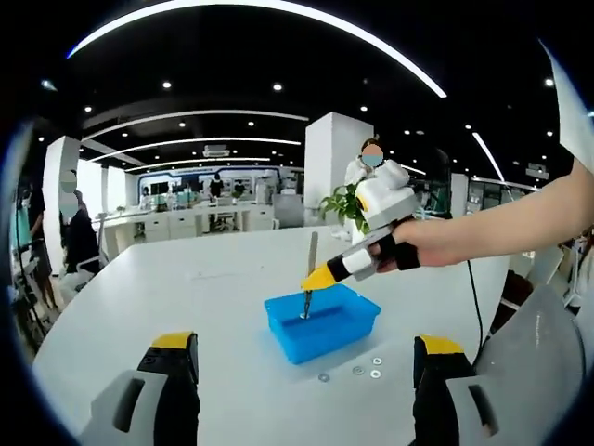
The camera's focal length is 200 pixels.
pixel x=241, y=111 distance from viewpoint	2.926 m.
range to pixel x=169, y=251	0.730 m.
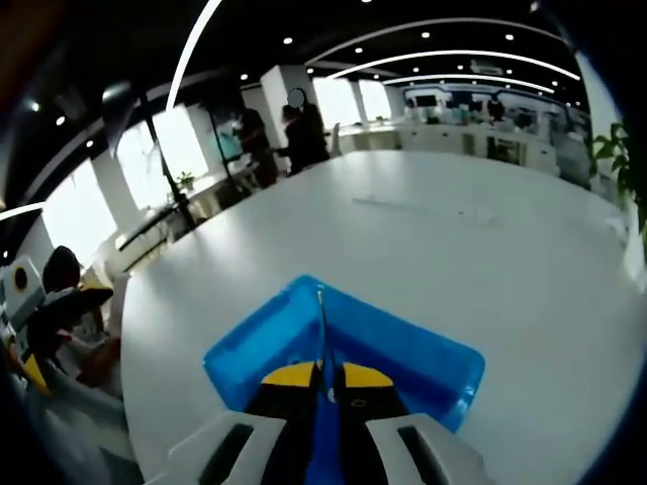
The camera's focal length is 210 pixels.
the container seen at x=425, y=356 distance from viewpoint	0.127 m.
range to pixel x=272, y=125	3.434 m.
